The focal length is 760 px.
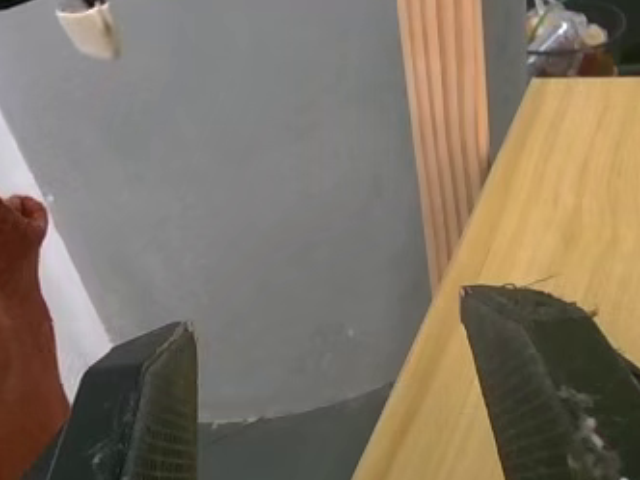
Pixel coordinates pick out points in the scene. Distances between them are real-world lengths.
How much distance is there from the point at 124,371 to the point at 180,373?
0.013 metres

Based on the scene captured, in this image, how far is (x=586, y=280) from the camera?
34.5cm

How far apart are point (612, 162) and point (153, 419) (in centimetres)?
38.8

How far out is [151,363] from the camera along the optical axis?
3.24 inches

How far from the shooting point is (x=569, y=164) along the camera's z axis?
0.423 m

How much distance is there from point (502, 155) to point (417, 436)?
0.663ft

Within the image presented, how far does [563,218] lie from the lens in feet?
1.265

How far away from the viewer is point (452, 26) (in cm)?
41.3

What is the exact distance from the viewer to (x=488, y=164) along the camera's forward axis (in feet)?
1.492

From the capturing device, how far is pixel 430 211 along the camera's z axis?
1.531 feet

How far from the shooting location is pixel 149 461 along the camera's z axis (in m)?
0.072

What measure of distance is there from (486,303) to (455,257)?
286 millimetres

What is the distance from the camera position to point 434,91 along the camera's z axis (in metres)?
0.430

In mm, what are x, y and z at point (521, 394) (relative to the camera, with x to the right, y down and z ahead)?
(22, 17, 83)

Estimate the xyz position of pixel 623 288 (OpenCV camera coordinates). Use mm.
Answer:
(133, 22, 338)

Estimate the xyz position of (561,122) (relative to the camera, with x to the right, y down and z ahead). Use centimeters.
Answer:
(14.3, -6.9, 46.1)
